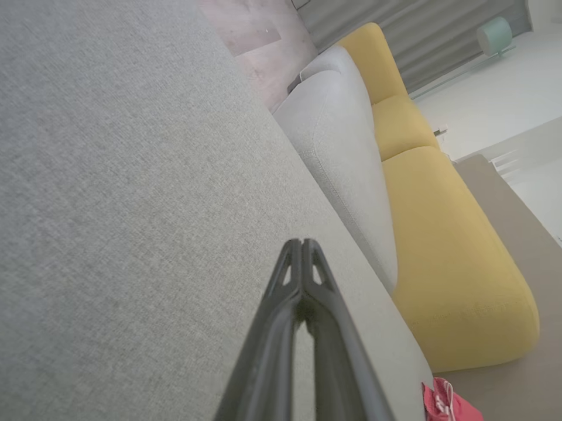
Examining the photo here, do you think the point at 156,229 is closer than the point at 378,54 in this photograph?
Yes

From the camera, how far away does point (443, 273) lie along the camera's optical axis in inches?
33.57

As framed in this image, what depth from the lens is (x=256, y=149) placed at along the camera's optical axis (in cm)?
30.6

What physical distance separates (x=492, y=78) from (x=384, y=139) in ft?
5.22

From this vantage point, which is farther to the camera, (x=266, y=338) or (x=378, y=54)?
(x=378, y=54)

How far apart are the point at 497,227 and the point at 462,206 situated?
0.36 m

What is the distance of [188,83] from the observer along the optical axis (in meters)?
0.25

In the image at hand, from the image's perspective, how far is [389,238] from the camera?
0.89m

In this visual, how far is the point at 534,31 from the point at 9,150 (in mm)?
4337

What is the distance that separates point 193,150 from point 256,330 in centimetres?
18.1

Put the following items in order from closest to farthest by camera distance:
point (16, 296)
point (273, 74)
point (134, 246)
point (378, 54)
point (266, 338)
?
1. point (266, 338)
2. point (16, 296)
3. point (134, 246)
4. point (273, 74)
5. point (378, 54)

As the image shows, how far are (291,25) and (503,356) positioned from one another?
292.5 centimetres

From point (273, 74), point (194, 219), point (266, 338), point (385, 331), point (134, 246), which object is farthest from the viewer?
point (273, 74)

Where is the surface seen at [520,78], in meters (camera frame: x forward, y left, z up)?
(2.205, -1.972, 1.101)

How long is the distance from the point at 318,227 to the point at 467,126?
90.20 inches

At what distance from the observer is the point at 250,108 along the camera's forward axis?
1.134 feet

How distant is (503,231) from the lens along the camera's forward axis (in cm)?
120.4

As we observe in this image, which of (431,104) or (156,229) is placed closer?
(156,229)

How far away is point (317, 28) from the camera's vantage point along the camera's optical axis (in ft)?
10.88

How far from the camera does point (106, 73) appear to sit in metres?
0.19

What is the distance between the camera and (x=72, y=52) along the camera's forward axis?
0.565 feet

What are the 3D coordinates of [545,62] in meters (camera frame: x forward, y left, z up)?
(2.180, -2.189, 1.240)

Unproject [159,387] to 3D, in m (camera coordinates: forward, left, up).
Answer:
(0.140, 0.060, -0.088)
